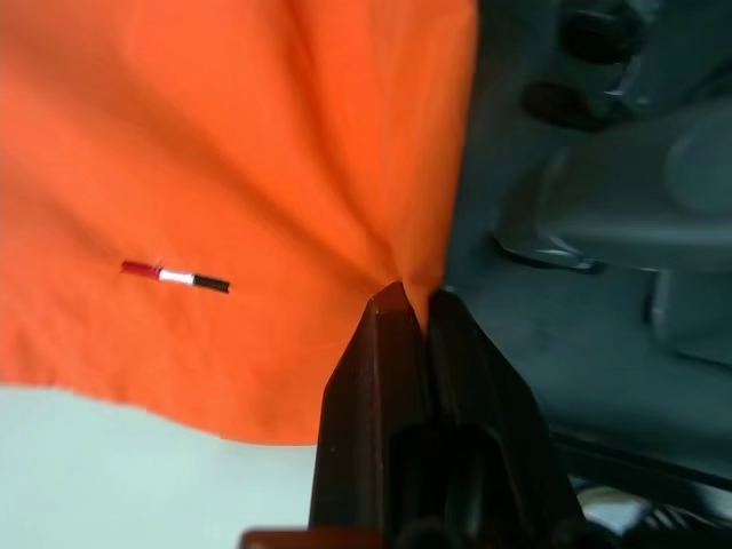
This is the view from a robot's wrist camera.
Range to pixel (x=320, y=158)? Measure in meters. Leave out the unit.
0.106
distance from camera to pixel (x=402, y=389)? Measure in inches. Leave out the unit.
2.5
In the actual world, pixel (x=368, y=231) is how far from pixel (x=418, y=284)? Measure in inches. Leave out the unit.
1.1
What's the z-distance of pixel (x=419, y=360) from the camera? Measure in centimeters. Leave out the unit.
6.9
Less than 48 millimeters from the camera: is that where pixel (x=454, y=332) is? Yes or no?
No
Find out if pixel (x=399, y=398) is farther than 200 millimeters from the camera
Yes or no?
No
